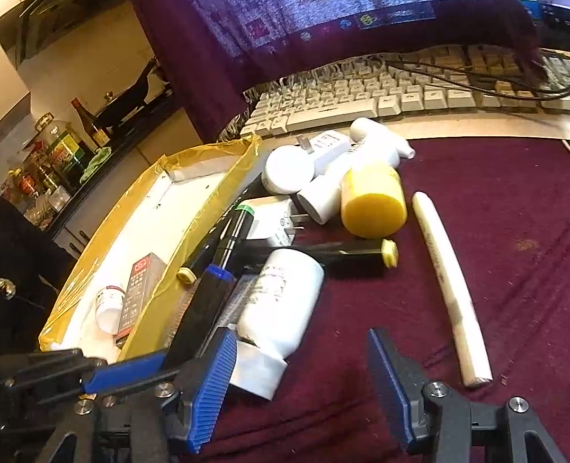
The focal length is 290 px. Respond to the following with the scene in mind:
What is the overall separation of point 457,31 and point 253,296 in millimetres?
346

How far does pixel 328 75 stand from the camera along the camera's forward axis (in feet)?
1.10

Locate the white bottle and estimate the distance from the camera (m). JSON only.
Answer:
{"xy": [278, 297], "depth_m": 0.142}

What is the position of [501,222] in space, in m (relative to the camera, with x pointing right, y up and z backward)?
(0.130, 0.009, -0.141)

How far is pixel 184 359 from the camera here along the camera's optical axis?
13.7 centimetres

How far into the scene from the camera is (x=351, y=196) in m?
0.17

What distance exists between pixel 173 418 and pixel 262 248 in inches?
5.64

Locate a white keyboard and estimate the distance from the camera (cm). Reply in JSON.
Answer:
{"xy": [408, 93], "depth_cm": 24.6}

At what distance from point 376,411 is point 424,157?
0.19 m

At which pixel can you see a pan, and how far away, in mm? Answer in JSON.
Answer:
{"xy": [129, 93], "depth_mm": 1012}

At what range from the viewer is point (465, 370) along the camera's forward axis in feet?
0.32

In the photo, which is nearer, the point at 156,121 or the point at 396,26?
the point at 396,26

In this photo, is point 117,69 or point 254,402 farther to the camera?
point 117,69

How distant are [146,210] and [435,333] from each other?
0.37m

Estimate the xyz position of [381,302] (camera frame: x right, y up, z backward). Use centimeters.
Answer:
(5.2, -3.8, -14.8)

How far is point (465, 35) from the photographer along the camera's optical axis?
0.748ft

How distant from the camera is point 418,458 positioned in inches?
3.30

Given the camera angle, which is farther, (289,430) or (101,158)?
(101,158)

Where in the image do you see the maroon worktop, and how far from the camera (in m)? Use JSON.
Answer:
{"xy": [526, 278], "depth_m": 0.111}

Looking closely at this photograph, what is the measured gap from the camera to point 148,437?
2.05 inches

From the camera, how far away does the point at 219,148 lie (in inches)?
12.95
